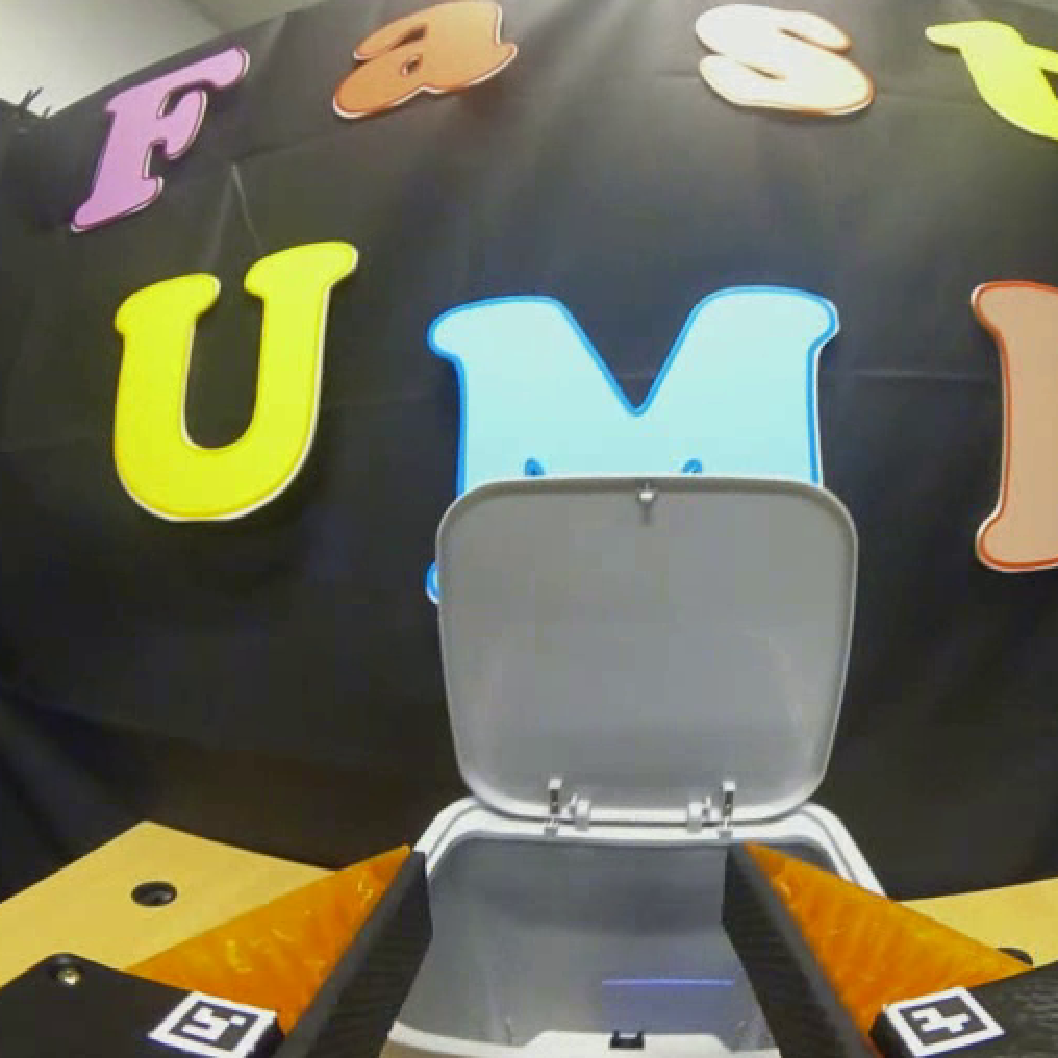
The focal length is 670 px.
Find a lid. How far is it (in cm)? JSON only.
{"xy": [646, 592], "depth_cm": 29.4}
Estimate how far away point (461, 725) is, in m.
0.33
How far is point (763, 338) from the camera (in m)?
0.48
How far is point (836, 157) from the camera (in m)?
0.46
